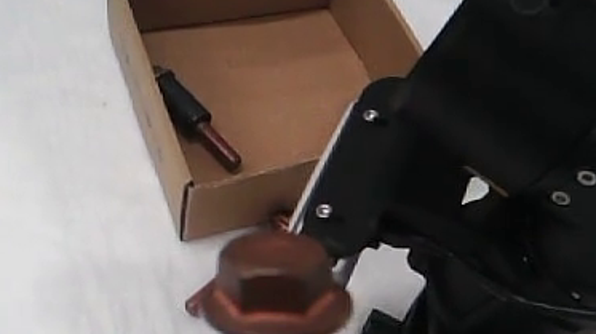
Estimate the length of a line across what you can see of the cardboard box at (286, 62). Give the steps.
True span ≈ 15.6 cm
Edge pixels: (135, 112), (406, 24)
Apparent span = √((406 - 135)² + (112 - 24)²) = 285 px
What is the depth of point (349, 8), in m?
0.484
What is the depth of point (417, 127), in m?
0.238
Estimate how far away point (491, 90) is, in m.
0.207
